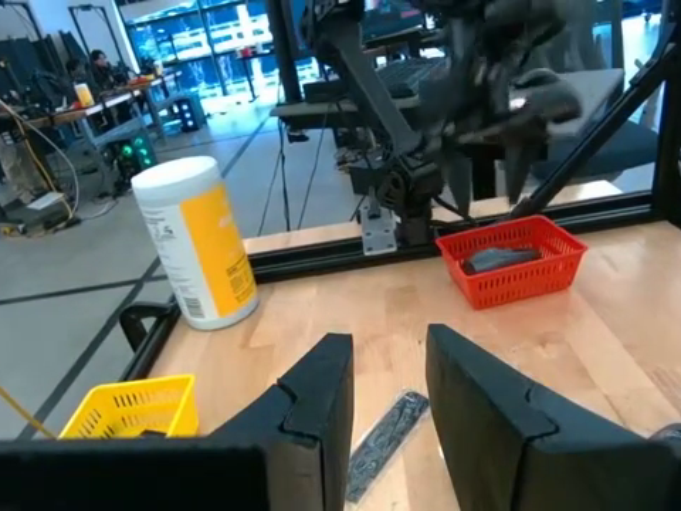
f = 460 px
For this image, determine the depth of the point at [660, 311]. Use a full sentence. The estimated depth of the point at [660, 311] from the camera is 49.6cm.
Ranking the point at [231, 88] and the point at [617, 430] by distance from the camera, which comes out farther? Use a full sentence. Comparing the point at [231, 88] with the point at [617, 430], the object at greater depth is the point at [231, 88].
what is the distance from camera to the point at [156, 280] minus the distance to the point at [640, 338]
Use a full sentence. Compared with the point at [640, 338], the point at [156, 280] is farther from the lens by 240.8cm.
